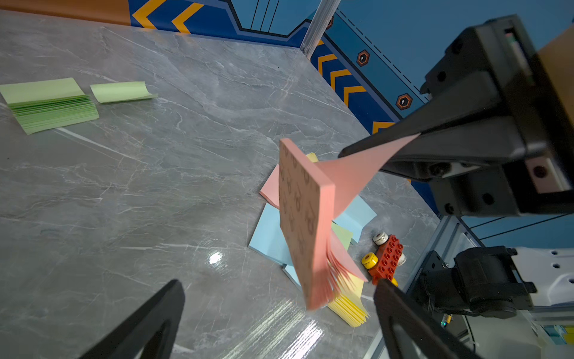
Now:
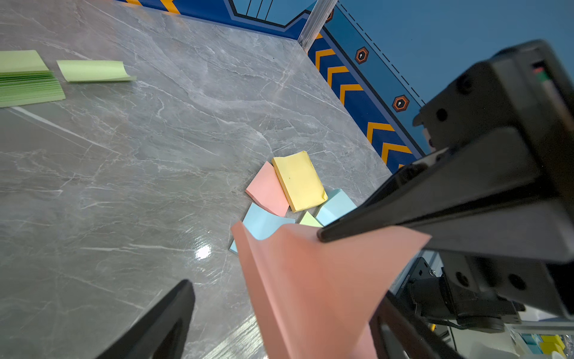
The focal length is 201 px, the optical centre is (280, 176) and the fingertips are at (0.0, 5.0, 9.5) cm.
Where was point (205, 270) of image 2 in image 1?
[228, 265]
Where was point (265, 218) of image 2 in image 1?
[279, 217]
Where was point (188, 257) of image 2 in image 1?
[212, 254]
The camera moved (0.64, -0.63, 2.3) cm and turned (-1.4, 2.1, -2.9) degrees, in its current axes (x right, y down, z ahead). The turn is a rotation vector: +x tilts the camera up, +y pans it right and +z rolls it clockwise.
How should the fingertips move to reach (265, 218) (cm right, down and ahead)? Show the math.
Match in image 1: (279, 217)
Lens distortion: small
Without the rotation = (279, 217) rotated by (1.4, -2.1, 2.9) degrees = (270, 212)
Parallax in y = 212 − 218 = -6 px, too small to triangulate
Depth ≈ 31.6 cm
Right of the camera ≈ -2.3 cm
Down from the camera ≈ 6.3 cm
Offset = (right, down, depth) − fingertips = (-2.3, 6.3, 31.6) − (0.0, 5.0, 9.5) = (-2.3, 1.3, 22.1) cm
If I closed now, would that point be between the fingertips? no
